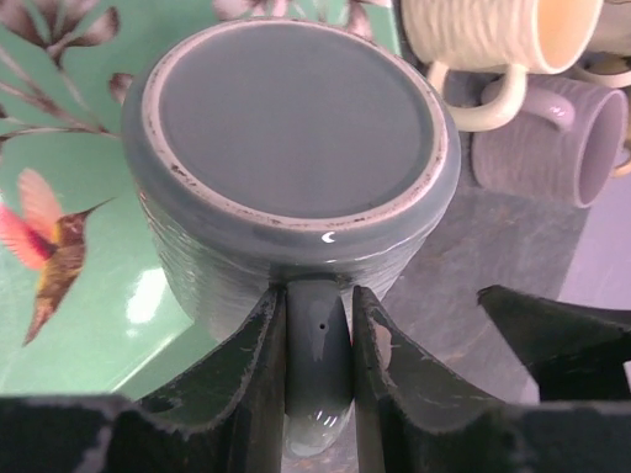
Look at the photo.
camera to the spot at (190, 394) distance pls 7.8 centimetres
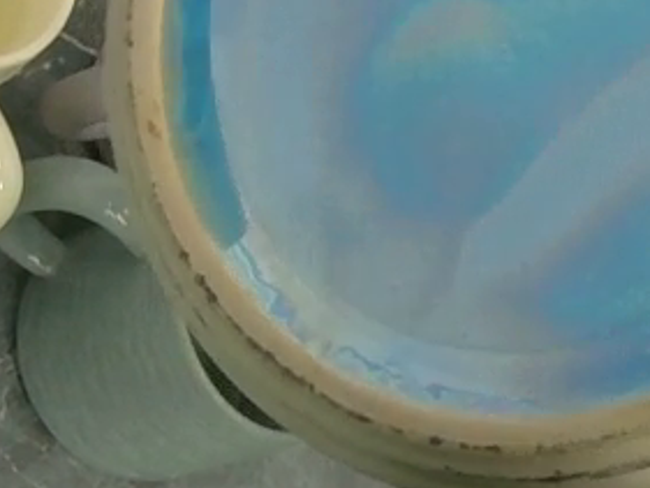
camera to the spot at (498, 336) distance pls 9.2 centimetres
